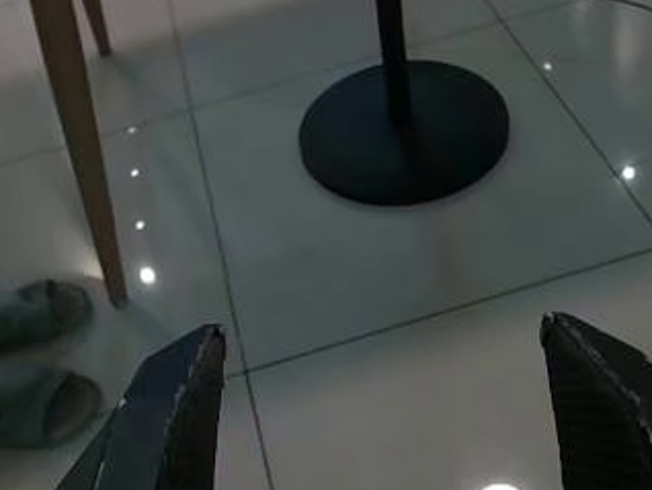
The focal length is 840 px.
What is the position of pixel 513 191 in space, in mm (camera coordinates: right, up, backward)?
(248, 70, -1117)

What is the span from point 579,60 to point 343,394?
0.668 meters

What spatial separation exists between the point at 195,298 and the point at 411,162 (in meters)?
0.345

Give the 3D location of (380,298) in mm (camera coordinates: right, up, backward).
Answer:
(66, -66, -1032)

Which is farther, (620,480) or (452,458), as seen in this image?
(452,458)

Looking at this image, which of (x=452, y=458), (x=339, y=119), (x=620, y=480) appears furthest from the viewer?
(x=339, y=119)

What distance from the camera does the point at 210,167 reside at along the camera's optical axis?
49.06 inches

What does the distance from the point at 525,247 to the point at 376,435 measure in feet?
1.033

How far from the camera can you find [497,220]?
3.565 ft

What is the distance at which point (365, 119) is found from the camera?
4.019 ft

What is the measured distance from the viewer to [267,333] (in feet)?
3.358

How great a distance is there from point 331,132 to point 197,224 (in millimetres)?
236

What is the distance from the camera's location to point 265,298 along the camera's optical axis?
1061 mm

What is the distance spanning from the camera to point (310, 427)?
3.052 feet

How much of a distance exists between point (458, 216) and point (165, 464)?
1.043 m

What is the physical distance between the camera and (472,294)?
3.323 ft

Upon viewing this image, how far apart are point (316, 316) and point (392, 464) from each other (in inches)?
8.58

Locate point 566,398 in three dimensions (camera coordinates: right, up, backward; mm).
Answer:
(28, -18, -100)

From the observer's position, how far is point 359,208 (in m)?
1.139

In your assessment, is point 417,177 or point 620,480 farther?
point 417,177

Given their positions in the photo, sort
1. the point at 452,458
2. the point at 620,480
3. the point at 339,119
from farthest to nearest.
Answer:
the point at 339,119 → the point at 452,458 → the point at 620,480

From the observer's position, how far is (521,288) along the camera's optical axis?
1.009 meters

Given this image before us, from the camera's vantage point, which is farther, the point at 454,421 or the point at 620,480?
the point at 454,421
